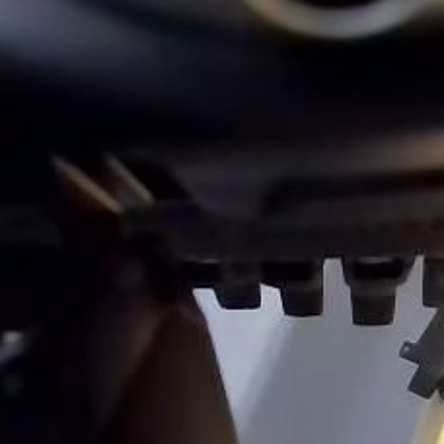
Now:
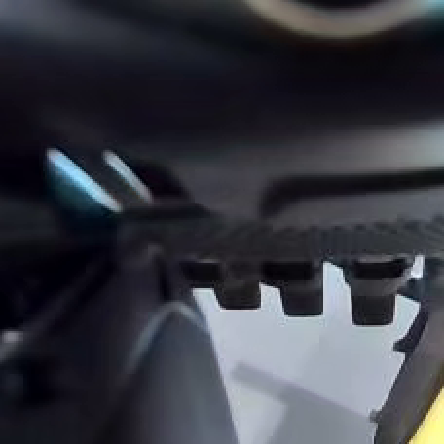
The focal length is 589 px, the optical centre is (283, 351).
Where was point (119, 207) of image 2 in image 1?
on the gripper
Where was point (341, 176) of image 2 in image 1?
on the gripper
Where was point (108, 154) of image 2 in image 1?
on the gripper
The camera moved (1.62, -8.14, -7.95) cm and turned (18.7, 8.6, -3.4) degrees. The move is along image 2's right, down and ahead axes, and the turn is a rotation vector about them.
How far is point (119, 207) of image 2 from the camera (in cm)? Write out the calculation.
In image 1: it moves with the camera, so can't triangulate
Depth: about 6.3 cm
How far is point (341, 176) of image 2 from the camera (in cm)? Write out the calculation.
In image 1: it moves with the camera, so can't triangulate
Depth: about 5.7 cm
